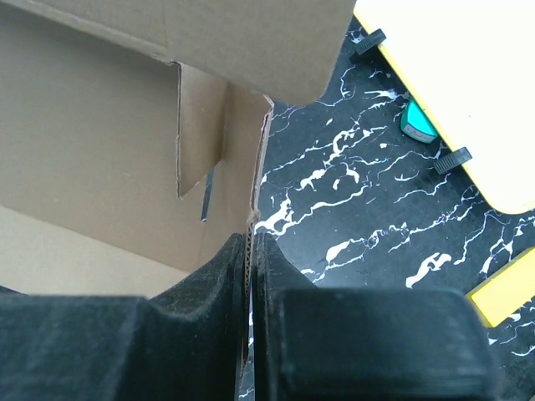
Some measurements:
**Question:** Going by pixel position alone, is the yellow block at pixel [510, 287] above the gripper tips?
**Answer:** No.

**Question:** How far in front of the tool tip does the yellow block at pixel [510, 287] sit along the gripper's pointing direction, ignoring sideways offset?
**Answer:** About 0.035 m along the axis.

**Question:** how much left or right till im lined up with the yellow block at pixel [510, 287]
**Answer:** 0.216 m to the right or so.

